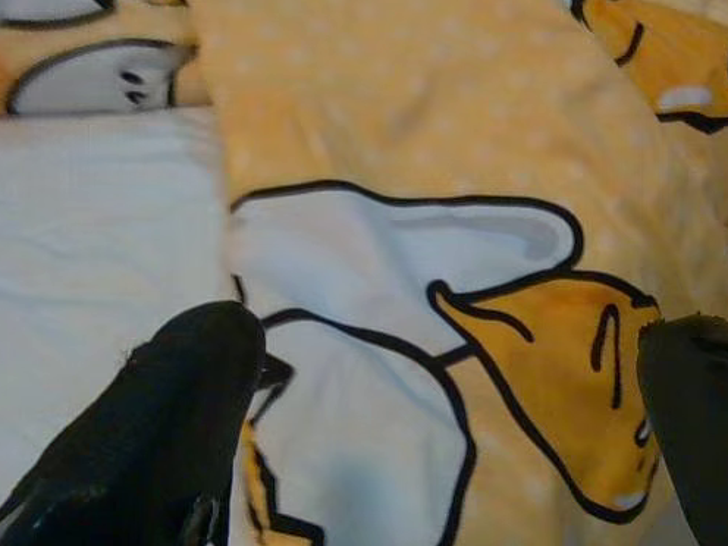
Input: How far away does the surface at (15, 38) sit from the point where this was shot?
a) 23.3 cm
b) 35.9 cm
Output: b) 35.9 cm
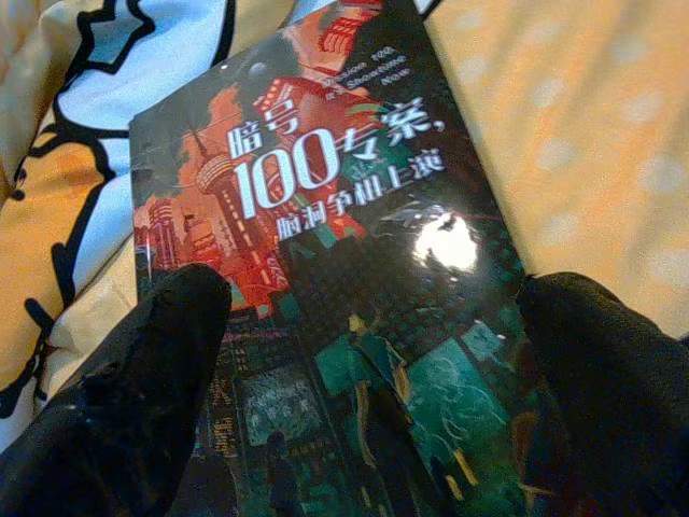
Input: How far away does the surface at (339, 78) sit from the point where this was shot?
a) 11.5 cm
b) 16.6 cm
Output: b) 16.6 cm
